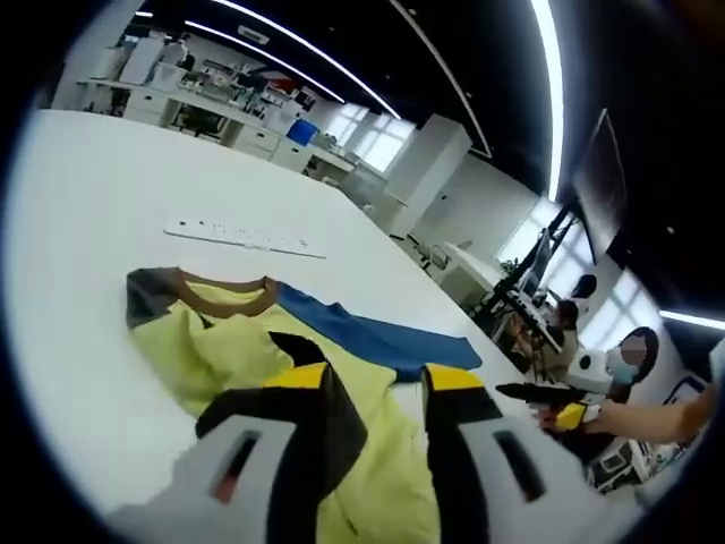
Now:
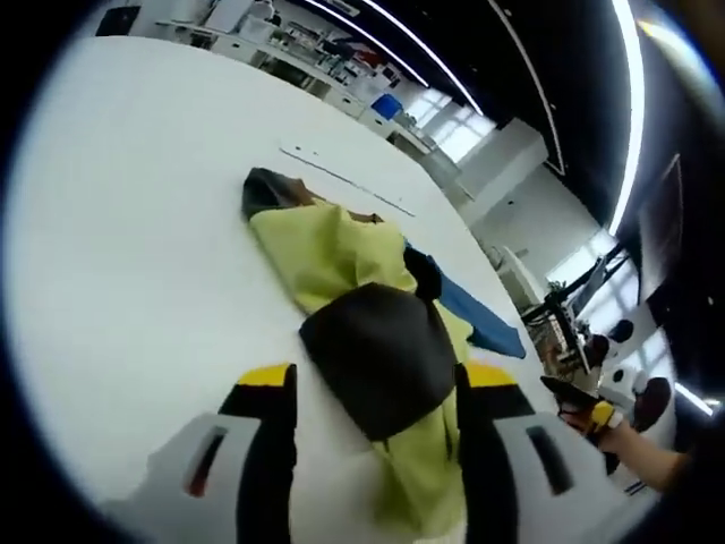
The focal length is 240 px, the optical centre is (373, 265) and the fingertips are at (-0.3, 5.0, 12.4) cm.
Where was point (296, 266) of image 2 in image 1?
[173, 375]
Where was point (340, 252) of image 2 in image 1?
[202, 359]
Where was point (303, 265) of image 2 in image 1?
[177, 374]
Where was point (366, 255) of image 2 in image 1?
[219, 364]
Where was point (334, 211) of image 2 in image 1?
[185, 322]
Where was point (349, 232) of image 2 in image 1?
[202, 343]
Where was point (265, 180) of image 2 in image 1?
[138, 288]
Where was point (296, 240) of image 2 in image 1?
[164, 353]
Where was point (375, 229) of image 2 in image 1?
[227, 331]
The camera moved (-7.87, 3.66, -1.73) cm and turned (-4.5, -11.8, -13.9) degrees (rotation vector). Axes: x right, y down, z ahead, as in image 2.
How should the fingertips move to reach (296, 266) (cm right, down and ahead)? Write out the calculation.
Same point in image 1: (173, 375)
Lens distortion: too large to triangulate
Estimated depth ≈ 16.6 cm
Right of the camera ≈ -5.6 cm
Down from the camera ≈ 0.1 cm
From the fingertips = (right, down, depth) - fingertips = (-5.6, 0.1, 16.6) - (-0.3, 5.0, 12.4) = (-5.3, -4.9, 4.2) cm
Is that point where the fingertips would close? no
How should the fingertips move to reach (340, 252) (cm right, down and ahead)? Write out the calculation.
Same point in image 1: (202, 359)
Lens distortion: too large to triangulate
Estimated depth ≈ 16.5 cm
Right of the camera = (x - centre x) * depth / focal length = (340 - 373) * 16.5 / 240 = -2.3 cm
Down from the camera = (y - centre y) * depth / focal length = (252 - 265) * 16.5 / 240 = -0.9 cm
From the fingertips = (right, down, depth) - fingertips = (-2.3, -0.9, 16.5) - (-0.3, 5.0, 12.4) = (-2.0, -5.9, 4.1) cm
Is that point where the fingertips would close? no
